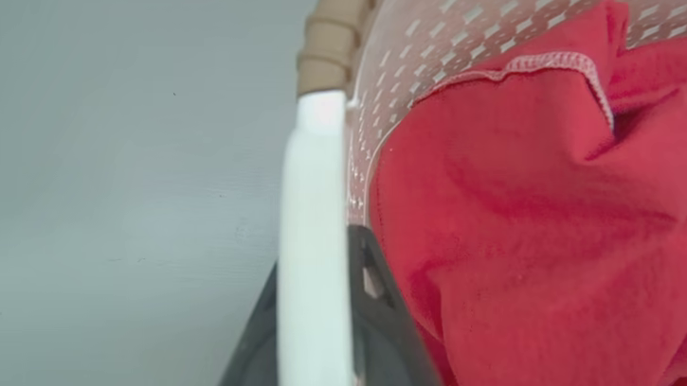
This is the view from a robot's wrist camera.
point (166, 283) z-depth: 0.339 meters.
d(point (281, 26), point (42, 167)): 0.207 meters.
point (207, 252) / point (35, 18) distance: 0.213 meters.
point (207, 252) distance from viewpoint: 0.346 meters.
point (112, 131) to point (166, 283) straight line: 0.119 meters.
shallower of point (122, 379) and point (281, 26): Point (122, 379).
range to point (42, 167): 0.329 meters.
